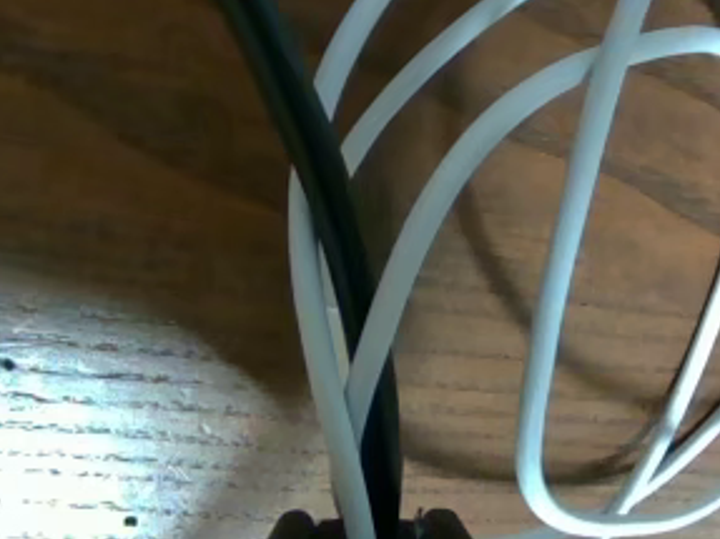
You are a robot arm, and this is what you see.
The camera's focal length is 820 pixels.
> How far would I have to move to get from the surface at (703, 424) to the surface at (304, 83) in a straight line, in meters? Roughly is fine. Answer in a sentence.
distance from the surface at (703, 424) to the surface at (304, 83) is roughly 0.10 meters
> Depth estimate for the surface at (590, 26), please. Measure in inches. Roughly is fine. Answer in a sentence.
In camera coordinates, the surface at (590, 26) has a depth of 4 inches.
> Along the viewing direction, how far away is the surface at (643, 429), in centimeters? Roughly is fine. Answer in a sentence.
The surface at (643, 429) has a depth from the camera of 14 centimeters.
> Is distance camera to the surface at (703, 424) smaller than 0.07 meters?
No
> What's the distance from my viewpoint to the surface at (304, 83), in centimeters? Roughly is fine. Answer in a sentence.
The depth of the surface at (304, 83) is 8 centimeters.
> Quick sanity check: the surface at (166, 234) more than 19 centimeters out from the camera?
No
